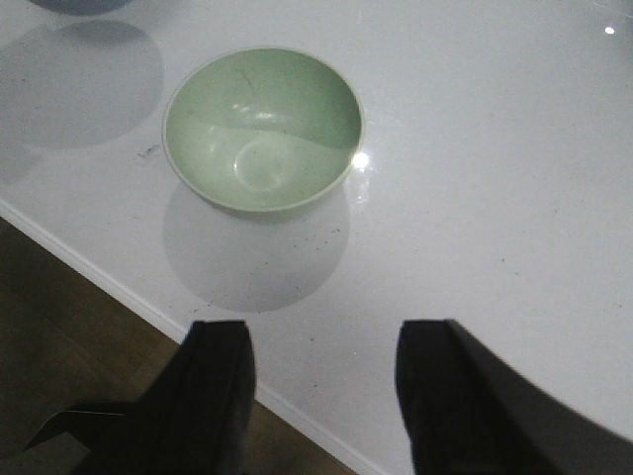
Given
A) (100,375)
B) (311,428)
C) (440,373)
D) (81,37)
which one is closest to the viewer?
(440,373)

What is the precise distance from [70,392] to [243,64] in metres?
0.916

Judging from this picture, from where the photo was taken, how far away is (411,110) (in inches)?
16.09

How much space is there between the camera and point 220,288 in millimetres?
339

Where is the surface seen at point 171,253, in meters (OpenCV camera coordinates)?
(-0.101, 0.020, 0.349)

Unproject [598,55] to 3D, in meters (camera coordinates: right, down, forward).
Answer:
(0.255, -0.152, 0.439)

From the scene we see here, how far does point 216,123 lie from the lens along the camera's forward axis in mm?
362

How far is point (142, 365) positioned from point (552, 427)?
1.068 metres

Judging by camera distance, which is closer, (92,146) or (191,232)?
(191,232)

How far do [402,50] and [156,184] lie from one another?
243 mm

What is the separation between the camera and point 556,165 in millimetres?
388

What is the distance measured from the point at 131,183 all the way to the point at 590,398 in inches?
13.87

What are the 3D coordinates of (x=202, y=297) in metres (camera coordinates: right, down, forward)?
(-0.077, 0.049, 0.337)

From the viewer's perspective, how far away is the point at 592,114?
411mm

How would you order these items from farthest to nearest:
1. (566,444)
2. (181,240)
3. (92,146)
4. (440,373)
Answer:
(92,146) → (181,240) → (440,373) → (566,444)

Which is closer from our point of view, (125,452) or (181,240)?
(125,452)

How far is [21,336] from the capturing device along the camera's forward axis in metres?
1.053

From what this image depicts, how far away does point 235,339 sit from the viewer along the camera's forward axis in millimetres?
104

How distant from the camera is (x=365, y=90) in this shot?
416 mm

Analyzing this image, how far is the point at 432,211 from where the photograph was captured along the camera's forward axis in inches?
14.52

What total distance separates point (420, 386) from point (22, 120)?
1.351ft

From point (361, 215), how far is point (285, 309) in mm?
91
